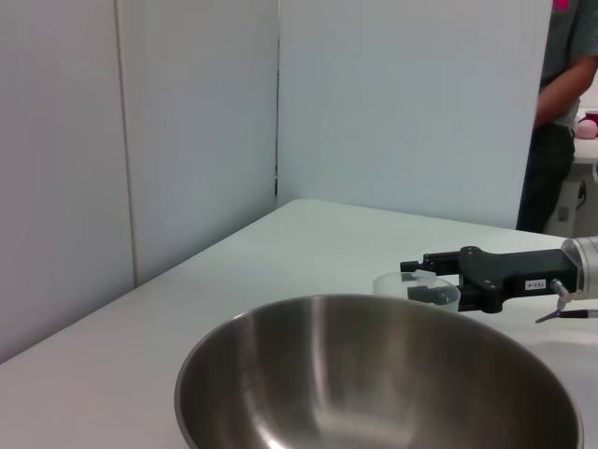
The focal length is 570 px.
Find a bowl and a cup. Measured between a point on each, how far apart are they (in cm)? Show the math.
Bowl: pixel (375, 373), depth ≈ 41.5 cm
Cup: pixel (439, 297), depth ≈ 47.9 cm
Difference across the image ≈ 7.9 cm
Depth difference = 47.9 − 41.5 = 6.4 cm
Distance = √(difference across the image² + depth difference²) = √(7.9² + 6.4²) = 10.2 cm
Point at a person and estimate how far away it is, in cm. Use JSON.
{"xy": [562, 112], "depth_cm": 148.9}
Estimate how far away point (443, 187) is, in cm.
88.4
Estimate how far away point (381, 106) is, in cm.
88.2
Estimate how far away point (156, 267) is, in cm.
67.9
